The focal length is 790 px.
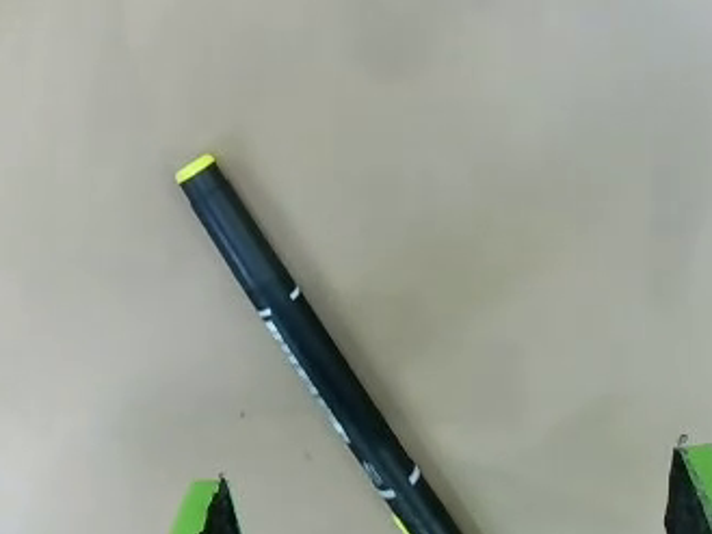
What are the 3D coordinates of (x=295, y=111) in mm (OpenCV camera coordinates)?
(-13, -32, 160)

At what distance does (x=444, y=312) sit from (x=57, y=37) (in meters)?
0.105

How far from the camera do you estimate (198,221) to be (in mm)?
171

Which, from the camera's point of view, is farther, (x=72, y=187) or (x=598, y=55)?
(x=72, y=187)

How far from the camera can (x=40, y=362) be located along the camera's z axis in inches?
7.44

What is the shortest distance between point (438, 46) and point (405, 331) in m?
0.063

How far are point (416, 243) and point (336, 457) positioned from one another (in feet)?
0.191

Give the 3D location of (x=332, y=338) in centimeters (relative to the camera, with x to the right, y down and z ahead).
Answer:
(-0.5, 1.6, 17.3)

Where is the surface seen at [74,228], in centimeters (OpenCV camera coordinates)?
(-6.6, -0.9, 17.5)

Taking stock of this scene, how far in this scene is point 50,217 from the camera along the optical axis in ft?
0.573

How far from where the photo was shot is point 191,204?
163 millimetres

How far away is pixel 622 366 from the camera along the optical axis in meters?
0.172

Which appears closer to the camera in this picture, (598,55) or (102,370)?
(598,55)

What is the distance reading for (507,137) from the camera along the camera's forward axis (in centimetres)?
15.7

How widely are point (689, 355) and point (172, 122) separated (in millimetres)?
128

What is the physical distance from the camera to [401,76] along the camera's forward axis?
0.155m

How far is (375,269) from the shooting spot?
0.170 m

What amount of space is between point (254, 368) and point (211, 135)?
55 mm

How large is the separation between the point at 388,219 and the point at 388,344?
0.029 meters

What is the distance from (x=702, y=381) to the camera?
171 millimetres
